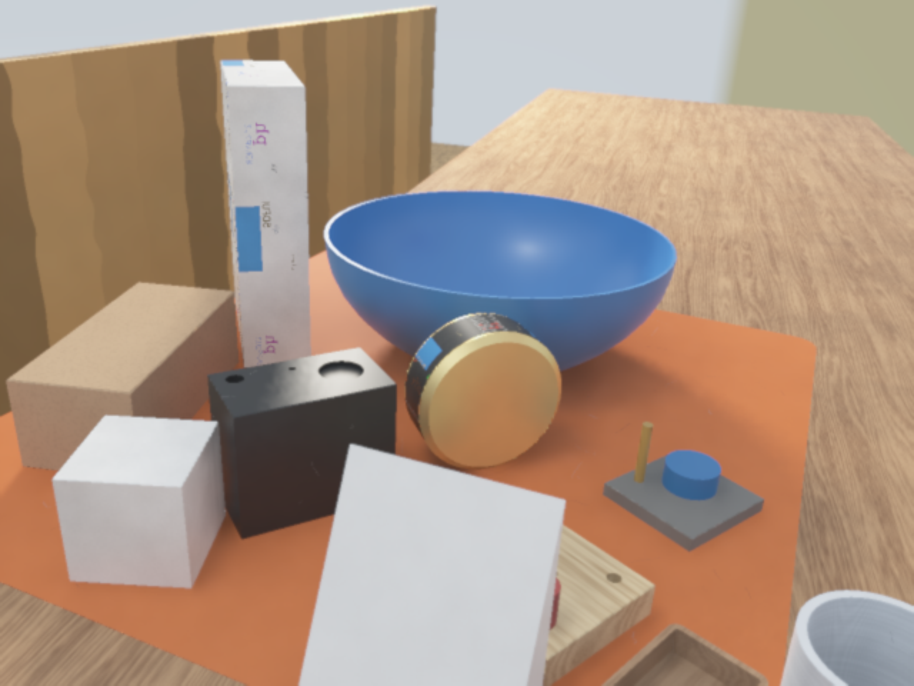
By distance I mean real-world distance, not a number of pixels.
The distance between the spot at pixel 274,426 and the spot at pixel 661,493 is 21 cm.
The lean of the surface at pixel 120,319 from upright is 90°.
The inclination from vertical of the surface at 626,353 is 90°.
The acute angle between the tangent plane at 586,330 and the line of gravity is 20°.
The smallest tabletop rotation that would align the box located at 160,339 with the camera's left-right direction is 83°.
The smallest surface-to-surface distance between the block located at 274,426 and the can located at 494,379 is 2 cm.
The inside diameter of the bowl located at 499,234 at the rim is 24 cm.
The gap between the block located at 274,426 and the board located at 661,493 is 11 cm.
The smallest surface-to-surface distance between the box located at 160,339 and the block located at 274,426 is 4 cm.
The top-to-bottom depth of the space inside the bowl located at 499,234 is 8 cm.
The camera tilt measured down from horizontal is 24°.
